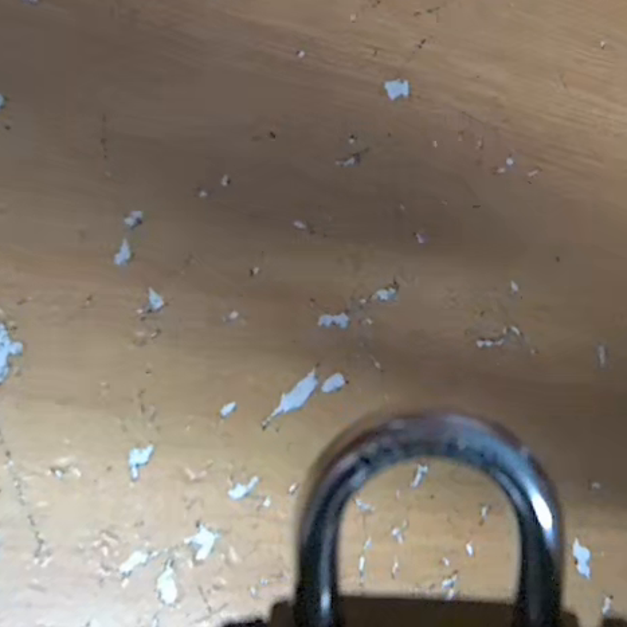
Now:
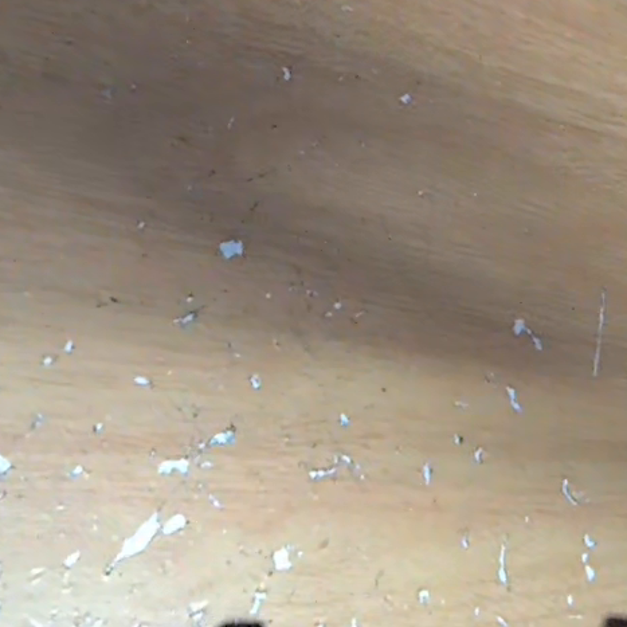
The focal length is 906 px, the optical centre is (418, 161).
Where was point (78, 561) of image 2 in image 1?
[234, 412]
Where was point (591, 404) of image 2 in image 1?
out of view
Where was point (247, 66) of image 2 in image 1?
out of view
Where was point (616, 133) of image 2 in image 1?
out of view
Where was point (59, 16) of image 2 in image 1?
out of view
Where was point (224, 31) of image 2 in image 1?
out of view
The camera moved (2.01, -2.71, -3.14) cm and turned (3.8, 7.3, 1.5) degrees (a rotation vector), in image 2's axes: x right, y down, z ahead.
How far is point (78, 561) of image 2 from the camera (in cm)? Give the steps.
Same point in image 1: (234, 412)
Lens distortion: small, but non-square pixels can throw off triangulation
Estimated depth ~ 24.9 cm
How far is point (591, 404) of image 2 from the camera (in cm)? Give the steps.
Same point in image 1: out of view, so can't triangulate
Estimated depth ~ 35.8 cm
